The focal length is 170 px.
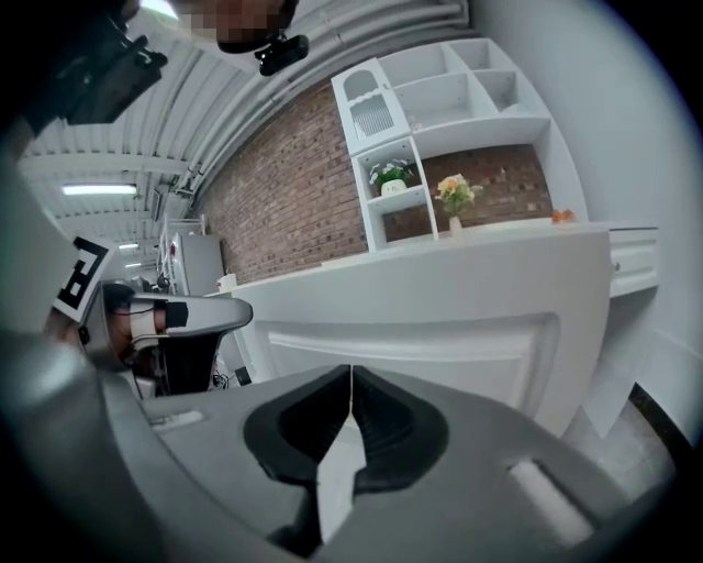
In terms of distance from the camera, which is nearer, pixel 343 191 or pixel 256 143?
pixel 343 191

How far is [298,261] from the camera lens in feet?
4.353

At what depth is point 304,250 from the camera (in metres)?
1.278

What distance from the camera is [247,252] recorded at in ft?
5.337

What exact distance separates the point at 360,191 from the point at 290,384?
2.576 feet

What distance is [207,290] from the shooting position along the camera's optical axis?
1617 mm

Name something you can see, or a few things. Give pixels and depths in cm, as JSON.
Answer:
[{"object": "plant", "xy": [390, 177], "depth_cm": 67.5}]

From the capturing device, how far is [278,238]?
54.47 inches

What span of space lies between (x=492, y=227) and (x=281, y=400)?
101.5 cm

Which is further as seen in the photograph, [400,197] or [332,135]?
[332,135]

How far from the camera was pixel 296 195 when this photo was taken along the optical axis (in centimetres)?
122.6

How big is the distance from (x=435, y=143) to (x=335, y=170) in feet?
2.288

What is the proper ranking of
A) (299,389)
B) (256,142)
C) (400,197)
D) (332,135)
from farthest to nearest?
1. (256,142)
2. (332,135)
3. (400,197)
4. (299,389)

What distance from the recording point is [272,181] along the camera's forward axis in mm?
1311

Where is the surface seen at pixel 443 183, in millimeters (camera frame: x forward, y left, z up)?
(582, -373, 421)

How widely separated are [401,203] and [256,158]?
169.2 cm

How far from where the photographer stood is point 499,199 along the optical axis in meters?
0.676

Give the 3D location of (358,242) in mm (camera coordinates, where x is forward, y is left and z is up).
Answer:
(1079, -32, 274)
